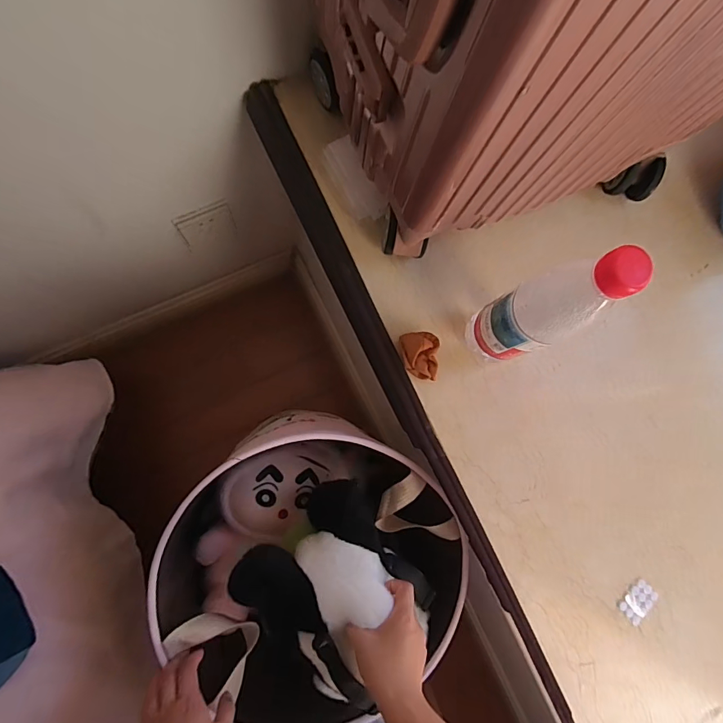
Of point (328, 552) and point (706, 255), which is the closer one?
point (328, 552)

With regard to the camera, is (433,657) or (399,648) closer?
(399,648)

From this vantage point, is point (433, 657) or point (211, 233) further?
point (211, 233)

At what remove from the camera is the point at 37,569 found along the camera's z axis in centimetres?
52.3

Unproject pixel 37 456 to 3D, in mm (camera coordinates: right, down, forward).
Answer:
(-452, 135, 605)

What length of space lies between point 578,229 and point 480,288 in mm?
143

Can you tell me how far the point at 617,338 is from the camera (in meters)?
0.509

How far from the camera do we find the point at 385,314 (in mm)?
473

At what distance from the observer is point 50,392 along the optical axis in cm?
67.6

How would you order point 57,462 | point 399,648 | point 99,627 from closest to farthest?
point 399,648, point 99,627, point 57,462

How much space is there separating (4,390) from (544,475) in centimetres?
75.6

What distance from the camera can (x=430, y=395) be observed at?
0.467m

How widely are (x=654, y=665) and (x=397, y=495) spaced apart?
35.3cm

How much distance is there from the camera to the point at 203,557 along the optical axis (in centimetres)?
58.1

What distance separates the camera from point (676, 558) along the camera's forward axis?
479mm

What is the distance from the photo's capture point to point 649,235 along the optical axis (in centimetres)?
52.7

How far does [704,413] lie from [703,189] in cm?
28.0

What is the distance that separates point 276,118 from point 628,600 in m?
0.667

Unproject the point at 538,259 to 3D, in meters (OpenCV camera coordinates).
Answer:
(0.206, -0.117, 0.495)

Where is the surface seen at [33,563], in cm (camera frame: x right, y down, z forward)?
(-40.3, 25.1, 52.3)

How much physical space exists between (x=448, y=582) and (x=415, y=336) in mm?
322

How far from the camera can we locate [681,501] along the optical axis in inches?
19.37

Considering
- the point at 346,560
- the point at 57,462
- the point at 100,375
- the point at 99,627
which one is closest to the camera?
the point at 346,560
